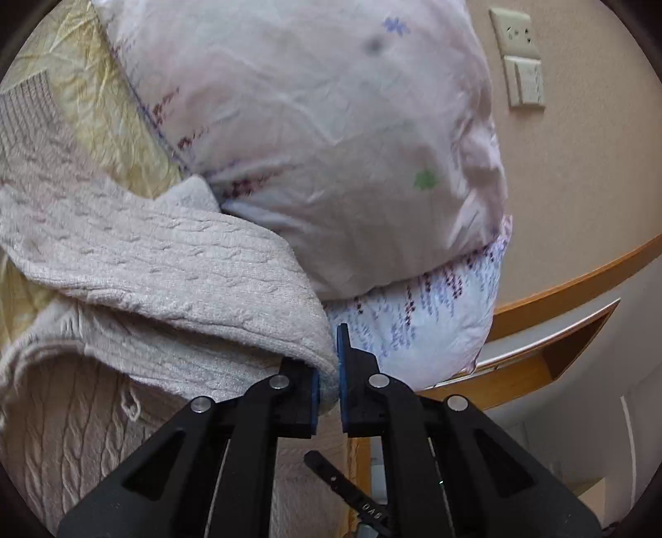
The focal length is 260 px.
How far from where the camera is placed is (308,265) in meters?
0.284

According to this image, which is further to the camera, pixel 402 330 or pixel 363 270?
pixel 402 330

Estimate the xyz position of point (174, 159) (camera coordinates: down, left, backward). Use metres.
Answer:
(-0.099, 0.137, -0.179)

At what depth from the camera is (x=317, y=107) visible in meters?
0.151

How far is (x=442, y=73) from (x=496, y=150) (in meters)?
0.161

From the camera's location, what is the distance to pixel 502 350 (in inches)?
29.66

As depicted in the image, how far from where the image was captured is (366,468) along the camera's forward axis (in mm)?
551

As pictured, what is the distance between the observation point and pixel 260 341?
0.078 m

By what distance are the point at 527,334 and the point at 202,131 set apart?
3.412 feet

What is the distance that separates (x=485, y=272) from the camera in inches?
16.47

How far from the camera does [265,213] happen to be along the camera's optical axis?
227 mm

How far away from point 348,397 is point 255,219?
19.8 cm

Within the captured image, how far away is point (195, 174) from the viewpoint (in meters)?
0.199

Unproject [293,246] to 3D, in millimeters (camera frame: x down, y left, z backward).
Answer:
(-25, 37, -259)

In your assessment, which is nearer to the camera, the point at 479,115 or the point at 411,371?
the point at 479,115

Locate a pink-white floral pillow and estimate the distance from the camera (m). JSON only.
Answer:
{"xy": [331, 137], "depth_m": 0.168}

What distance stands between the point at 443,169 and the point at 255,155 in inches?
6.41

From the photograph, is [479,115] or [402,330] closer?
[479,115]
